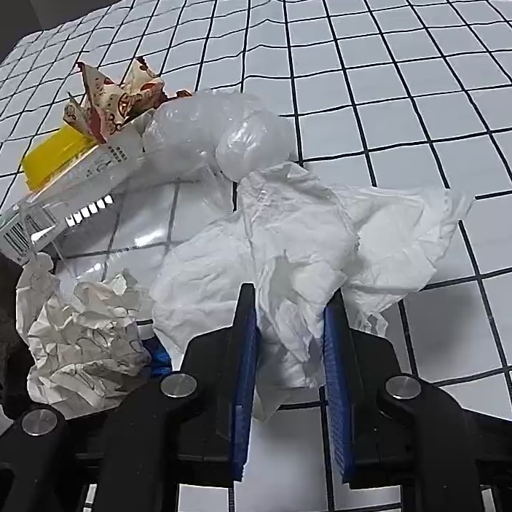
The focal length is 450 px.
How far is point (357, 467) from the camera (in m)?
0.06
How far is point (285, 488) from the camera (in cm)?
14.7
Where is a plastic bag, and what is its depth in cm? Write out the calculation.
Location: (226, 133)
Edge pixels: (144, 135), (293, 139)
Apparent size = sqrt((293 - 144)**2 + (139 - 135)**2) = 149 px
Actual size ~ 8.2 cm
Distance from the camera = focal length * actual size / apparent size = 450 * 8.2 / 149 = 24.8 cm
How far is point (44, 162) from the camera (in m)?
0.24
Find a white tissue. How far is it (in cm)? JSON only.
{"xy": [81, 333], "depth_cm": 15.4}
